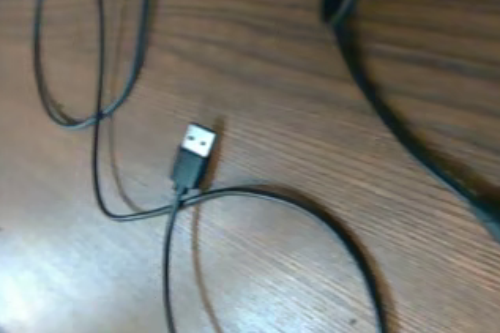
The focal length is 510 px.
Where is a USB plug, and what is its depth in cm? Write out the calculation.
Location: (191, 160)
Edge pixels: (182, 191), (203, 128)
Size in the image = sqrt((203 - 182)^2 + (191 - 128)^2) = 66 px
Actual size: about 3.2 cm
Distance from the camera = focal length * actual size / size in the image = 510 * 3.2 / 66 = 24.7 cm
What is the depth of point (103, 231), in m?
0.325
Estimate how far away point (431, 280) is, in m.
0.160
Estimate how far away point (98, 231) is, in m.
0.329
